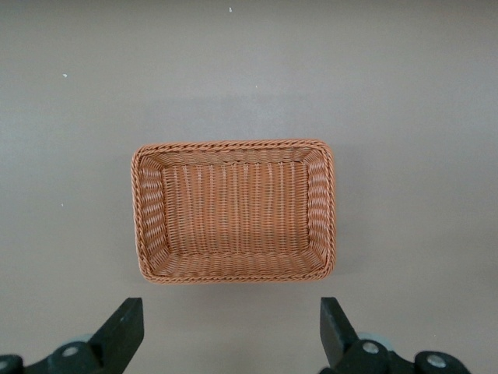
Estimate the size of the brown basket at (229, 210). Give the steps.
True size ≈ 33.8 cm
Edge pixels: (135, 214), (334, 209)
Apparent size = √((334 - 135)² + (214 - 209)²) = 199 px
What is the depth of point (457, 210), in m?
0.567
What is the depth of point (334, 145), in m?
0.560
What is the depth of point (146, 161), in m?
0.520
